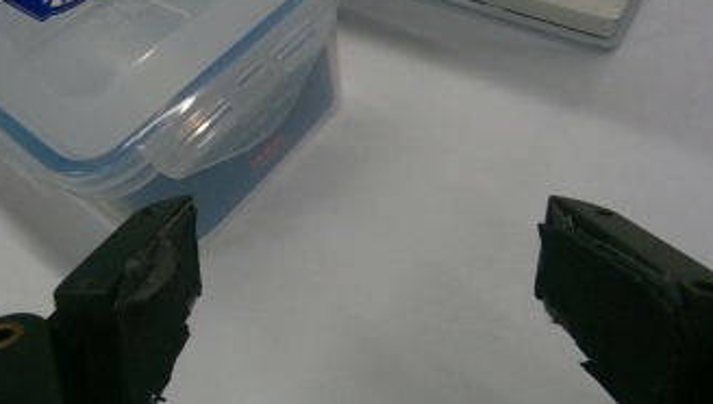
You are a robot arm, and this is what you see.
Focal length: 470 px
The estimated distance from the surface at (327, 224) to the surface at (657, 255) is 12.7 cm.
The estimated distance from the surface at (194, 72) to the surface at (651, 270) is 12.5 cm.
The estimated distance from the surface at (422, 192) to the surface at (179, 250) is 12.4 cm.
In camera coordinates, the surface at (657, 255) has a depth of 7.5 cm.
